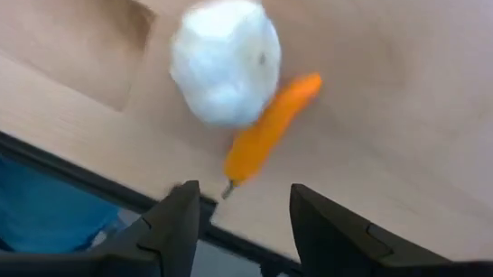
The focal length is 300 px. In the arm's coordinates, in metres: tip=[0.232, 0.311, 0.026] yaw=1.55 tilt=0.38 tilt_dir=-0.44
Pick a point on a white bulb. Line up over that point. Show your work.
White bulb: pixel (225, 63)
Where the gripper would land: (250, 169)
Error right in the image ≈ -0.009 m
Error up in the image ≈ 0.050 m
Image right, in the arm's axes = (cos(yaw), sin(yaw)) = (cos(1.55), sin(1.55)) = (0.021, 1.000)
Image up, in the arm's axes = (-sin(yaw), cos(yaw)) = (-1.000, 0.021)
Move = error right * image right + error up * image up = -0.009 * (0.021, 1.000) + 0.050 * (-1.000, 0.021) = (-0.050, -0.008) m
Target = tip + move = (0.232, 0.311) + (-0.050, -0.008) = (0.182, 0.303) m
Length of the move = sqrt((-0.050)^2 + (-0.008)^2) = 0.051 m
Already lined up (within 0.02 m)? 0.051 >= 0.02, so no
